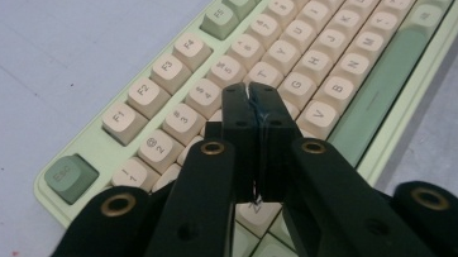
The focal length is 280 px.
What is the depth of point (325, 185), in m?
0.06
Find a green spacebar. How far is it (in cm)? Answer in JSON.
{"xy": [352, 133], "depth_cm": 13.5}
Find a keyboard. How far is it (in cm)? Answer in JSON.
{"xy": [342, 37], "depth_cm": 15.9}
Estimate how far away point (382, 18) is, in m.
0.16
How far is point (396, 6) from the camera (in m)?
0.17
